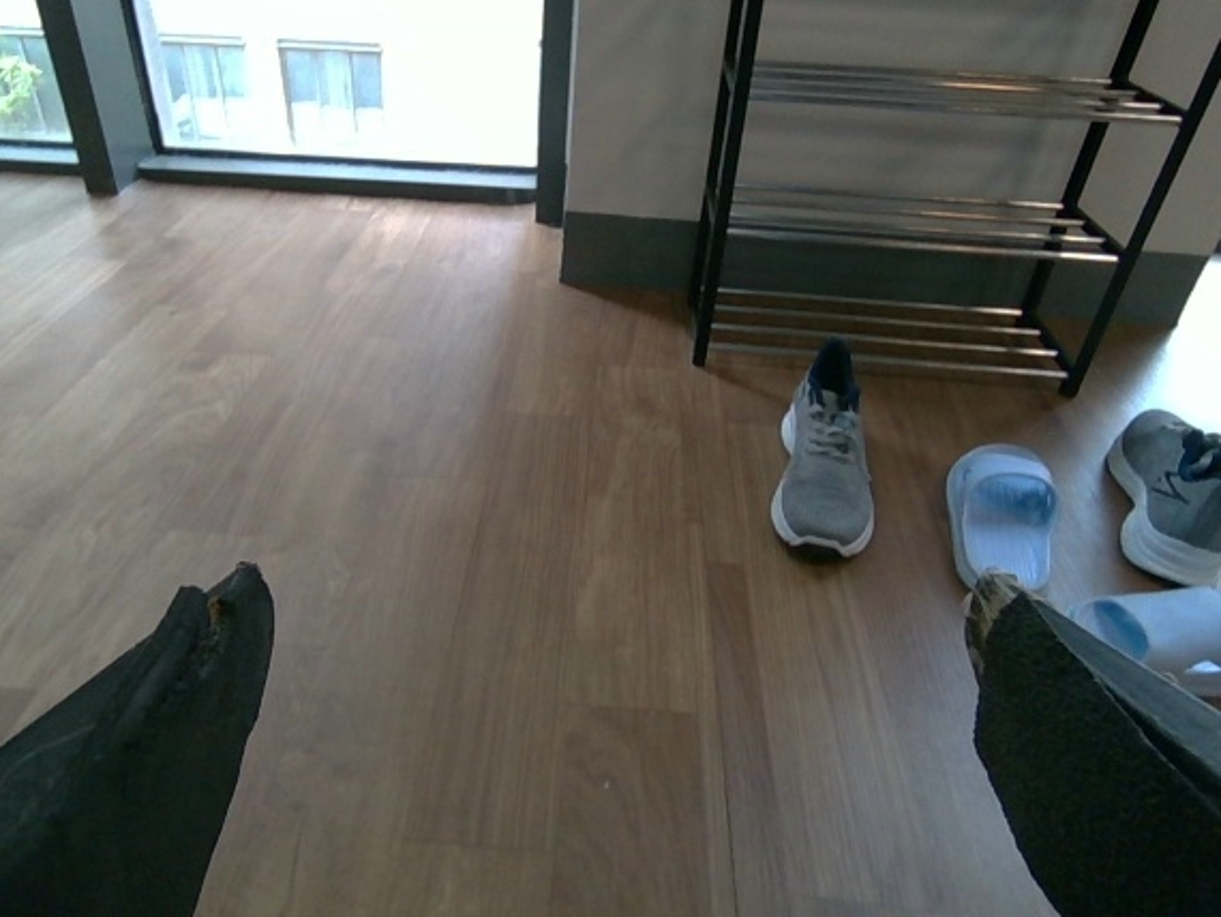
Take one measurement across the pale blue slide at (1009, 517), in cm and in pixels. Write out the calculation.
Real size ≈ 9.6 cm
Edges: (950, 517), (1054, 517)
Apparent size = 1054 − 950 = 104 px
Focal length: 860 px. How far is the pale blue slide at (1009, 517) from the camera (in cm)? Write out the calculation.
Depth = focal length × real size ÷ apparent size = 860 × 9.6 ÷ 104 = 79.4 cm
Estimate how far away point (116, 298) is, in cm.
127.0
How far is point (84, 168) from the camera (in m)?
1.65
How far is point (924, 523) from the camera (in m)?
0.87
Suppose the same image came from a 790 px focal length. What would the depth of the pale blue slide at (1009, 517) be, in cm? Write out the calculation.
Depth = focal length × real size ÷ apparent size = 790 × 9.6 ÷ 104 = 72.9 cm
